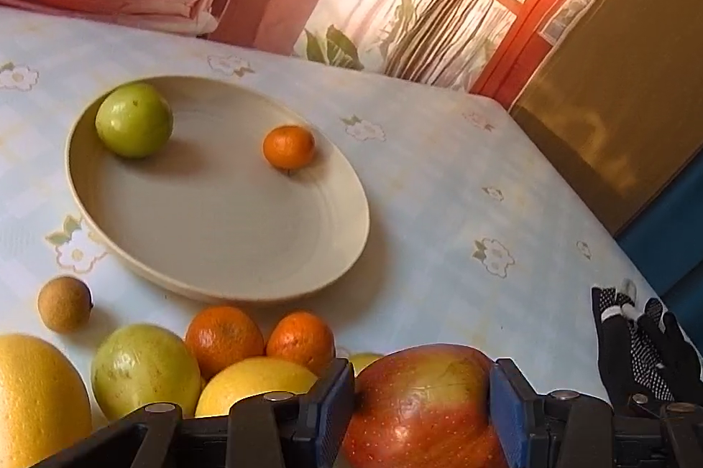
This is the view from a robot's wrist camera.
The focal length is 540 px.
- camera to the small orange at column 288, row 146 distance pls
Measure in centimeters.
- 35.0 centimeters
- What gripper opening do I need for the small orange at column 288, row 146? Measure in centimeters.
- 3.7 centimeters
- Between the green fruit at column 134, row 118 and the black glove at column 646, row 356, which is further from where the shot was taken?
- the black glove
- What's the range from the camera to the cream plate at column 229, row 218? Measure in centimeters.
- 30.9 centimeters
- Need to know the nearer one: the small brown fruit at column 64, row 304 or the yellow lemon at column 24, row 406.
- the yellow lemon
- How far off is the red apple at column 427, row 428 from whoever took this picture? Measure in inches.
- 5.7 inches
